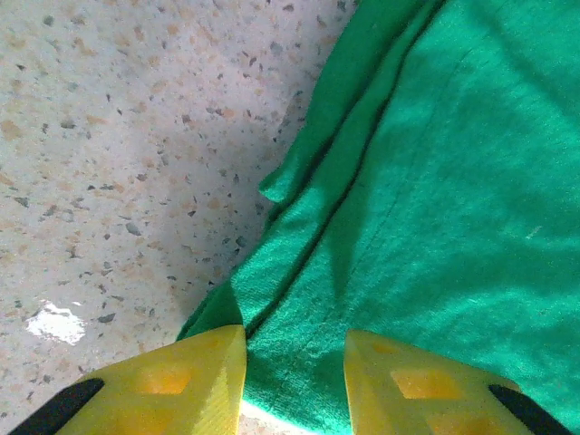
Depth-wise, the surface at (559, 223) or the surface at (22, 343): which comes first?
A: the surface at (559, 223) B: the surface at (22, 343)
B
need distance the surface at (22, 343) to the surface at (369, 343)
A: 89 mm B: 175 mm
A
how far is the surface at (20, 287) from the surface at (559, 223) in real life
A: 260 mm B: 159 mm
B
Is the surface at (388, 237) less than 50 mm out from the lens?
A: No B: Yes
A
